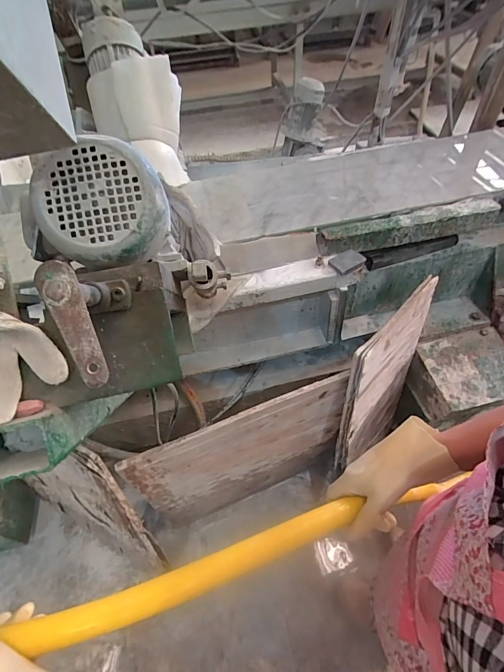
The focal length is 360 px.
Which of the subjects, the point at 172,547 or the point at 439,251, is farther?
the point at 172,547

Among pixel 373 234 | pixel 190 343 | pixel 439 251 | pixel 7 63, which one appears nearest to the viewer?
pixel 7 63

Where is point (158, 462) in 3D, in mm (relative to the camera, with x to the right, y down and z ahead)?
(-192, 258, 737)

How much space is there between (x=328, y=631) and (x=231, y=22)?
9.501ft

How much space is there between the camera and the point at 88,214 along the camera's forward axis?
1.345 feet

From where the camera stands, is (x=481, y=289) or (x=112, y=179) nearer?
(x=112, y=179)

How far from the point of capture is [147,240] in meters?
0.433

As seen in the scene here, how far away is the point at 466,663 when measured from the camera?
206 millimetres

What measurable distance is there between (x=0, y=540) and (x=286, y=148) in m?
2.176

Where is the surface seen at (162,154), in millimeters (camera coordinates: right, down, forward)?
(-238, -482, 957)

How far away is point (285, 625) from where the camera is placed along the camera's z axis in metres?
0.999

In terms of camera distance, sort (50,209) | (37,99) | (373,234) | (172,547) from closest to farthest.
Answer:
(37,99), (50,209), (373,234), (172,547)

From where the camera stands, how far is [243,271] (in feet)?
2.817

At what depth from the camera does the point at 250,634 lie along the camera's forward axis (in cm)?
98.7

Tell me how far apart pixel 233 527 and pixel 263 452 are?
1.204 feet

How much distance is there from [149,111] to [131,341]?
2.703 feet

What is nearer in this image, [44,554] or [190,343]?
[190,343]

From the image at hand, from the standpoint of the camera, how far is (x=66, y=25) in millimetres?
932

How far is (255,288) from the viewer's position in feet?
2.761

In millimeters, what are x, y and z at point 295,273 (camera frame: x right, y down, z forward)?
(104, -150, 866)

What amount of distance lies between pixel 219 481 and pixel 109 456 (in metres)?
0.412

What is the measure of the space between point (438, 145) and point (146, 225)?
1.090 meters

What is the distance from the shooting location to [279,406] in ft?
2.549
